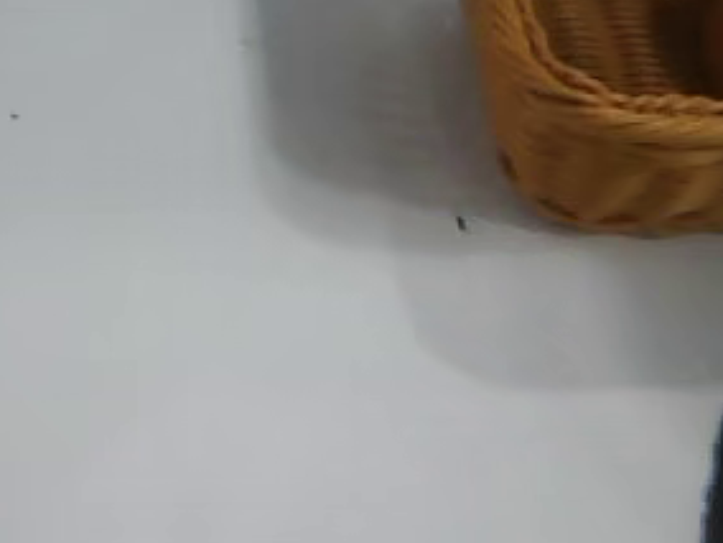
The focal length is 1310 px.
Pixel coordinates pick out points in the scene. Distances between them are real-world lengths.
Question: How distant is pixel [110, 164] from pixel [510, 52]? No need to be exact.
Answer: approx 6 in

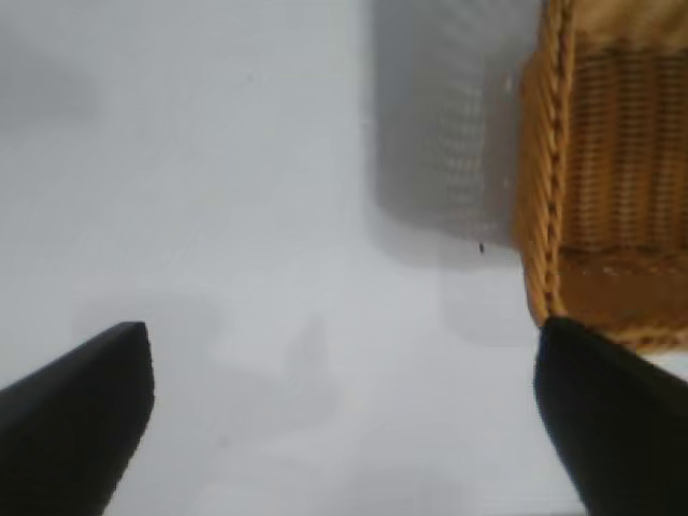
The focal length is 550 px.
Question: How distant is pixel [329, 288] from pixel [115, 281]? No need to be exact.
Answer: approx 5 in

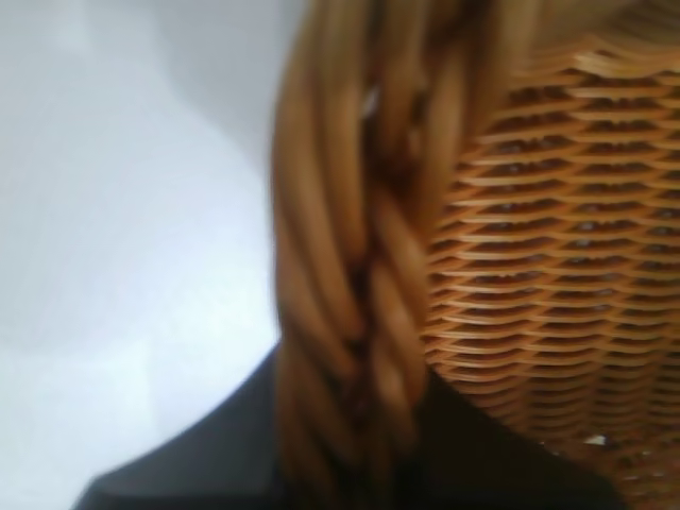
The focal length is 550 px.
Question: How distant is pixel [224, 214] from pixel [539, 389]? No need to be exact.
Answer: approx 4 in

